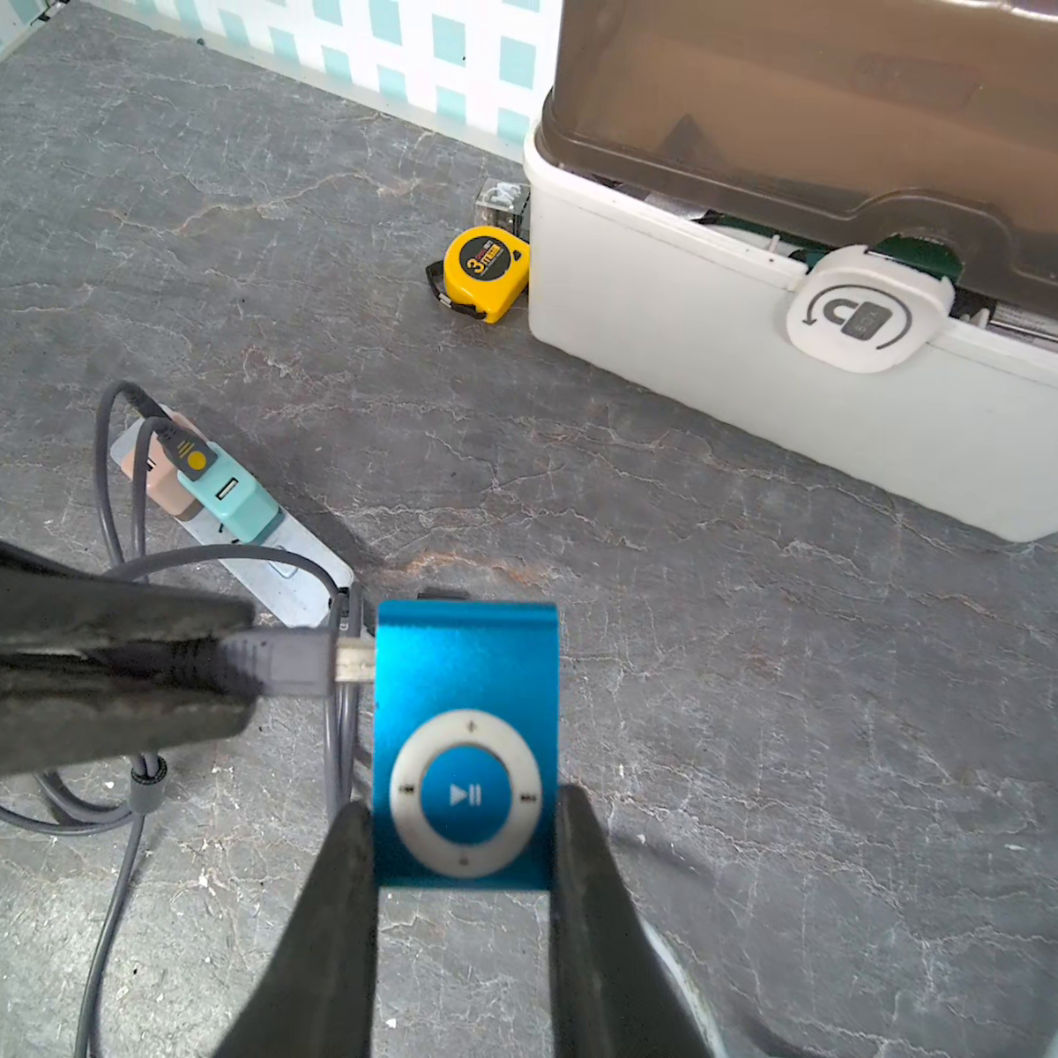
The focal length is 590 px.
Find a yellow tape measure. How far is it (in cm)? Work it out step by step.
Position in the image: (488, 258)
Opposite edges: (452, 308), (511, 234)
Apparent span = sqrt((511 - 452)^2 + (308 - 234)^2) = 95 px
Real span: about 6.2 cm
Depth = focal length * real span / apparent span = 590 * 6.2 / 95 = 38.5 cm
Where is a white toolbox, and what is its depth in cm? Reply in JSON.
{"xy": [1010, 435], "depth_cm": 26.4}
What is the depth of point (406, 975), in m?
0.28
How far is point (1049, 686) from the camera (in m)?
0.31
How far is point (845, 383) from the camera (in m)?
0.28
